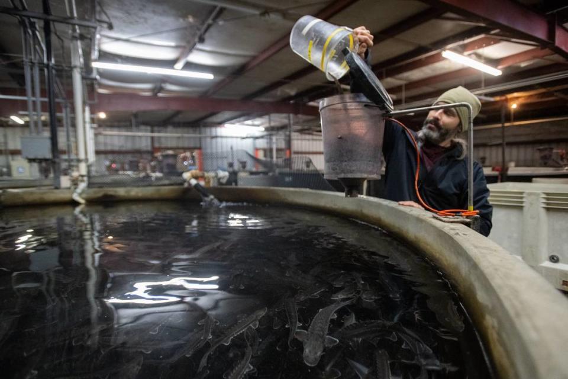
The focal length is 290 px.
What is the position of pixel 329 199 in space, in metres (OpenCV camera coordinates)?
(0.50, 0.11, 3.24)

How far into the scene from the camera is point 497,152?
11.8 metres

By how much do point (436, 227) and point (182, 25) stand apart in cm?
593

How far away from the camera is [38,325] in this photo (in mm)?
1015

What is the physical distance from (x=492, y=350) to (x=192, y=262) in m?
1.44

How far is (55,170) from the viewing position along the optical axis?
4.50 meters

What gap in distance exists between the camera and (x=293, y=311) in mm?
1111

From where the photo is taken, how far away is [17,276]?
1479mm

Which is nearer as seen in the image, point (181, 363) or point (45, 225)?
point (181, 363)

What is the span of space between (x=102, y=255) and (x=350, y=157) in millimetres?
1637

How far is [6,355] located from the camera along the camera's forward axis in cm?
86

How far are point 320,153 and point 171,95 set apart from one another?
10.8 m

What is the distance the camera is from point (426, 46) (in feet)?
20.6

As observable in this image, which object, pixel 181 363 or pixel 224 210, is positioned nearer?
pixel 181 363

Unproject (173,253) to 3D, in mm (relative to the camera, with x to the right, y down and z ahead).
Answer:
(-713, 415, 1887)

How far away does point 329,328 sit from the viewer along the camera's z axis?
39.1 inches

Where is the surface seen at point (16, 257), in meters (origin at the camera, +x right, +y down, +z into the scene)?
(-1.64, 0.42, 1.79)

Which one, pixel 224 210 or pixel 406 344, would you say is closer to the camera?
pixel 406 344

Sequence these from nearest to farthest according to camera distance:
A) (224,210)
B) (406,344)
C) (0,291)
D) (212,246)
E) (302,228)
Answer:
(406,344) → (0,291) → (212,246) → (302,228) → (224,210)

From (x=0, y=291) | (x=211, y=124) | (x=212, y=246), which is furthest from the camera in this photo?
(x=211, y=124)

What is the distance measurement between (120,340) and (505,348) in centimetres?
107

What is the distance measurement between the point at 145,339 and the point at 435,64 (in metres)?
8.67

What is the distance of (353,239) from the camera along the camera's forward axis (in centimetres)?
215
